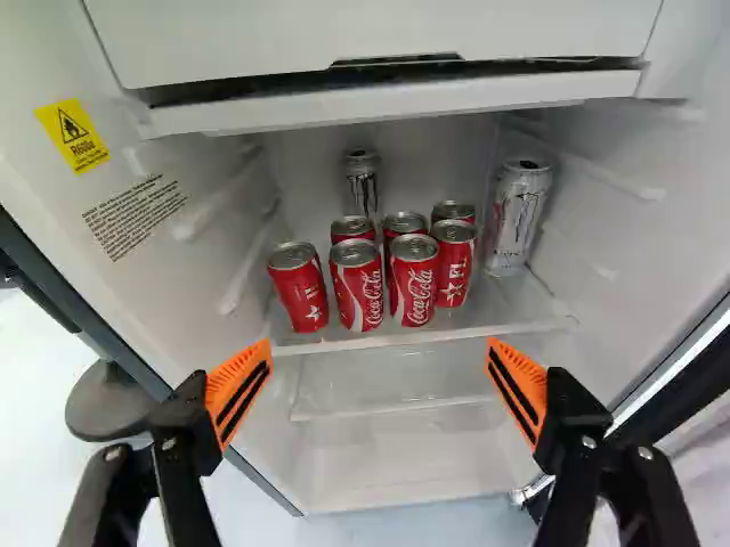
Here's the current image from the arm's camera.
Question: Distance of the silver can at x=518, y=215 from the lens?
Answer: Roughly 33.6 centimetres.

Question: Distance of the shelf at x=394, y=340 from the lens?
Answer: Roughly 33.0 centimetres.

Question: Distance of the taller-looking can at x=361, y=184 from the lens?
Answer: Roughly 40.5 centimetres.

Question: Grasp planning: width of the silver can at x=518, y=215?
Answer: 5.5 centimetres wide.

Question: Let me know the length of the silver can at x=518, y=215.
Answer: 15.5 centimetres end to end.

